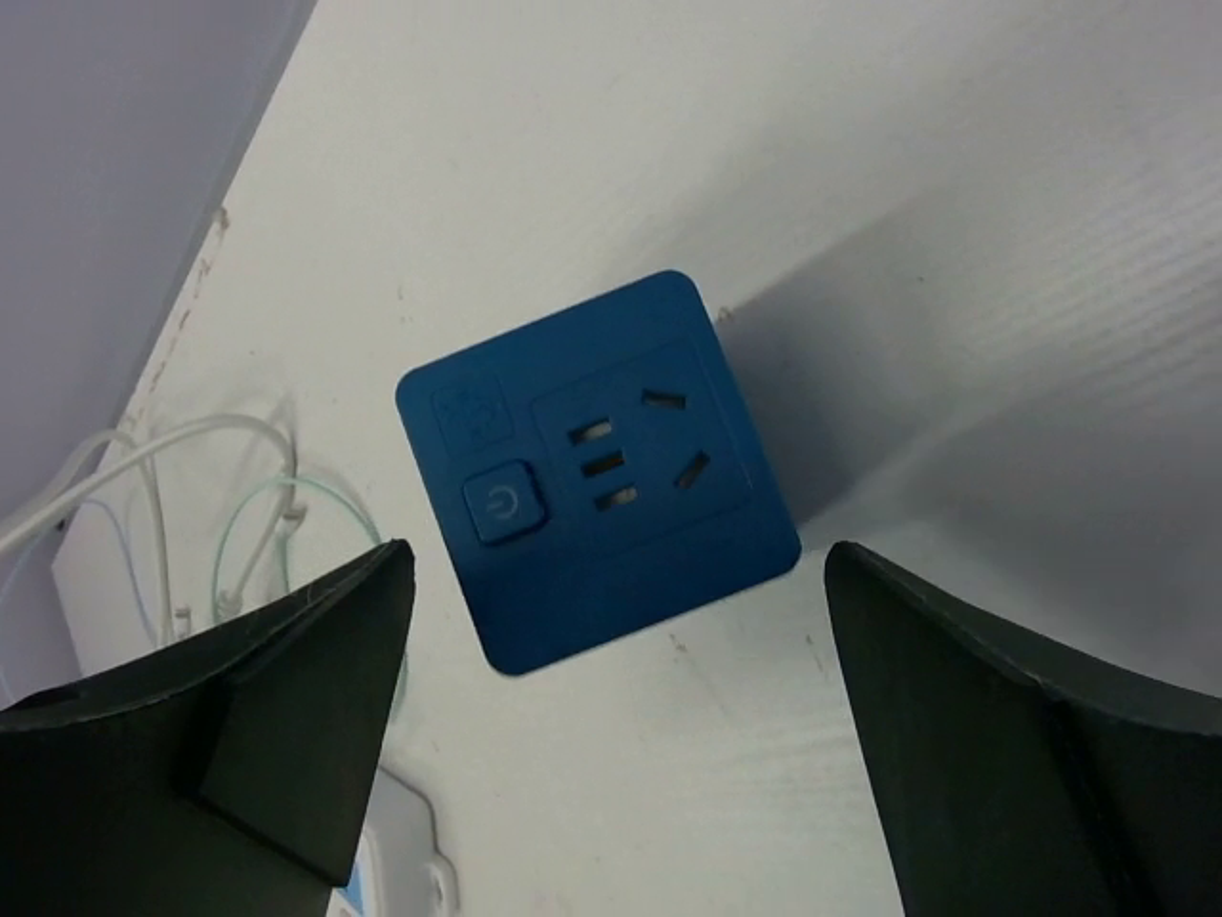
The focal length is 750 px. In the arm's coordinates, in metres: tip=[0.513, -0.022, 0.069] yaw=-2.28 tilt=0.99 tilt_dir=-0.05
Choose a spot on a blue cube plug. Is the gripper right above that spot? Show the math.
Blue cube plug: pixel (600, 482)
Where the gripper would land: (619, 560)
Offset right in the picture ≈ 0.007 m (measured in the arm's xy plane; from this camera angle, the point appears left of the landing spot)
Offset up in the picture ≈ 0.018 m
Picture right, in the arm's axes = (cos(yaw), sin(yaw)) = (cos(-2.28), sin(-2.28)) = (-0.651, -0.759)
Picture up, in the arm's axes = (-sin(yaw), cos(yaw)) = (0.759, -0.651)
Move = offset right * picture right + offset up * picture up = 0.007 * (-0.651, -0.759) + 0.018 * (0.759, -0.651) = (0.009, -0.017) m
Goal = tip + move = (0.513, -0.022) + (0.009, -0.017) = (0.522, -0.039) m
Length of the move = sqrt(0.009^2 + (-0.017)^2) = 0.019 m
Lined up (within 0.02 m)? 0.019 < 0.02, so yes
